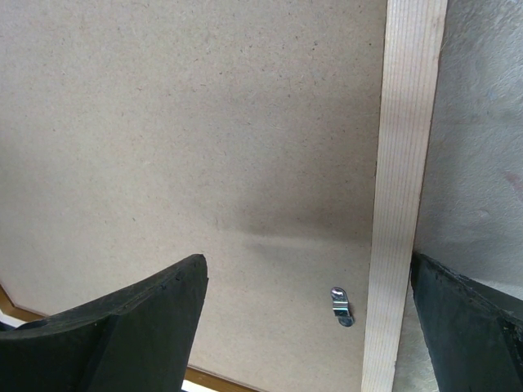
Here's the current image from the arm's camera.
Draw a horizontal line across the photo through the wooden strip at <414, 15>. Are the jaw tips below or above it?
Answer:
Below
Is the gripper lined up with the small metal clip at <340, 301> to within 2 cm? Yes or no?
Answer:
No
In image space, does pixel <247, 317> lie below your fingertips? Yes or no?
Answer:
Yes
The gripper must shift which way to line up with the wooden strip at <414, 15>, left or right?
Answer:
Right
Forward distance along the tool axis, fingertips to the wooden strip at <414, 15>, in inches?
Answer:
0.9 in
